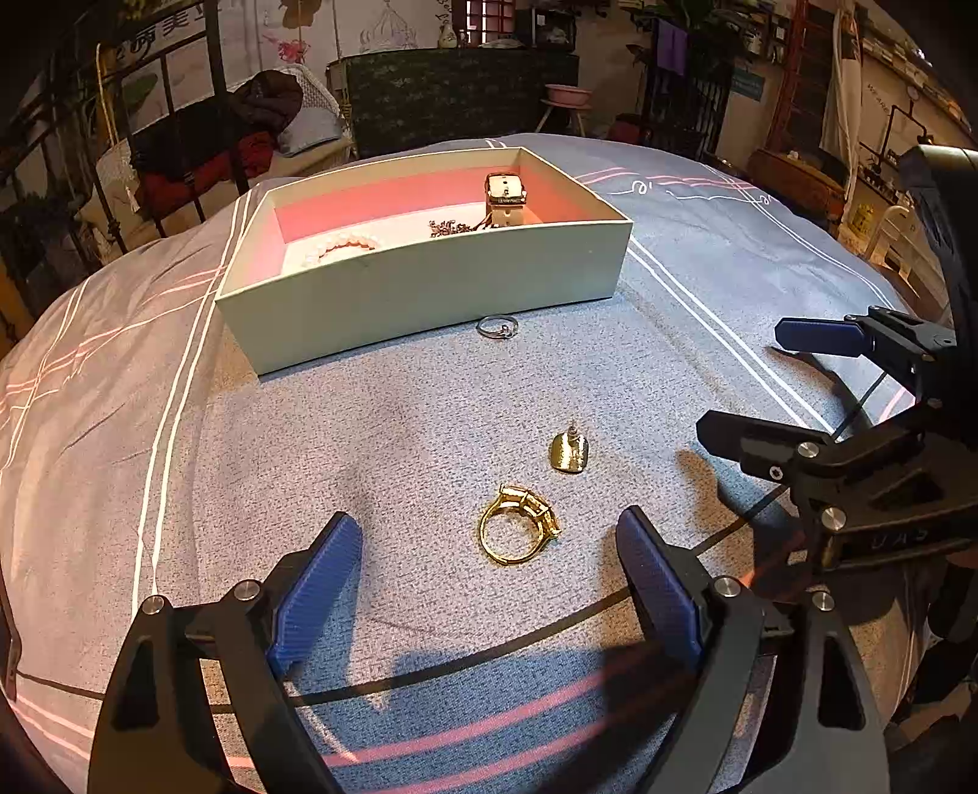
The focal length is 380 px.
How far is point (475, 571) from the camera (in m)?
0.107
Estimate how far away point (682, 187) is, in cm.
33.4
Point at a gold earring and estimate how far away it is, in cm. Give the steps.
Location: (570, 452)
Edge pixels: (548, 448), (588, 448)
Size in pixels = 588 - 548 = 40 px
Physical size ≈ 1.5 cm
Depth = focal length * physical size / size in pixels = 380 * 1.5 / 40 = 14.2 cm
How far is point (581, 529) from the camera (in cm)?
11.5
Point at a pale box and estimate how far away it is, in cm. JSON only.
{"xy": [422, 287], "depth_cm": 15.7}
